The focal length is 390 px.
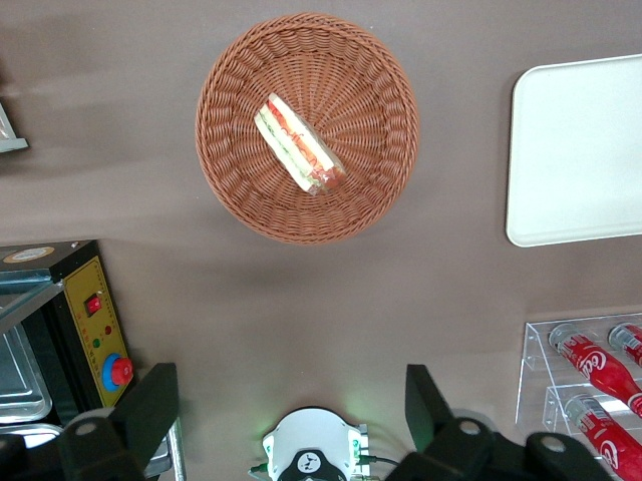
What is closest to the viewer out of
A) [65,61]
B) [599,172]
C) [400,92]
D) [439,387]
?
[400,92]

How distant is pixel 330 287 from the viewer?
0.644 meters

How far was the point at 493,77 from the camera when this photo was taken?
53.8 centimetres

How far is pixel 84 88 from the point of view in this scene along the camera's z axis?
532mm

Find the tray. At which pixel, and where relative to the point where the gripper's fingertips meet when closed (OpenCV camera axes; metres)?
(577, 151), offset (0.389, -0.192, 0.410)

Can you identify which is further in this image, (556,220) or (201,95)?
(556,220)

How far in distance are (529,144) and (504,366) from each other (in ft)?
1.296

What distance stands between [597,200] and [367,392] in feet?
1.640

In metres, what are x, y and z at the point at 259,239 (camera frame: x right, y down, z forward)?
(-0.101, -0.009, 0.613)

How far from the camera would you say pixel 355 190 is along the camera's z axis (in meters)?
0.572

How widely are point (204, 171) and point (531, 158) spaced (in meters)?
0.473

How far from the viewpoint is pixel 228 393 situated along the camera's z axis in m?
0.716

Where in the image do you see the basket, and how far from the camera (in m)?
(230, 190), 0.540 m

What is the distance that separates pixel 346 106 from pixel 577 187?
1.236 ft

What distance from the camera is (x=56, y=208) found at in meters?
0.590

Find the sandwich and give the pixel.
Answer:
(300, 145)

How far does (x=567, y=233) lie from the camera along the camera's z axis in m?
0.617

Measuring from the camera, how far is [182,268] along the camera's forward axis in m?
0.627

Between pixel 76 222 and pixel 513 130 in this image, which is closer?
pixel 513 130

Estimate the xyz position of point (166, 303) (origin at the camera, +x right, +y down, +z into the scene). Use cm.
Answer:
(-26.4, 9.6, 64.9)
